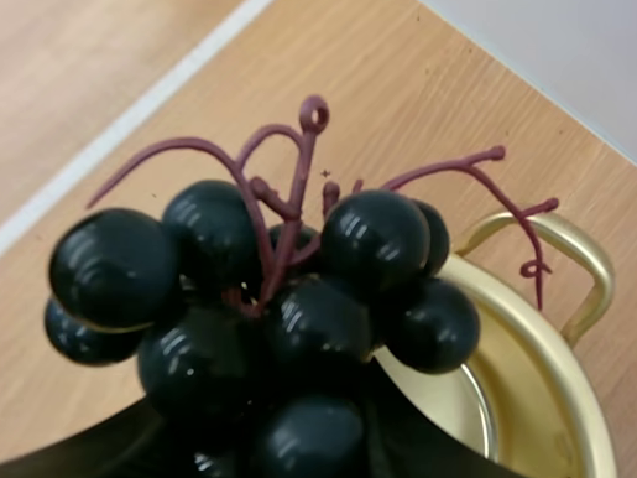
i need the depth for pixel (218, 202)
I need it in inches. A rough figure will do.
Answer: 4 in
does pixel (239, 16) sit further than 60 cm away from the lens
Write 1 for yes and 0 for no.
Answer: 0
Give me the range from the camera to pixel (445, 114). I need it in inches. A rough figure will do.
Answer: 10 in
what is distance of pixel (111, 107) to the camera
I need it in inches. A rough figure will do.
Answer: 11 in
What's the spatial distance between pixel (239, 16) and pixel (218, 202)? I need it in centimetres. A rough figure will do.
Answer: 24 cm
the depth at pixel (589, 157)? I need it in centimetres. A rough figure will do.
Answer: 25 cm
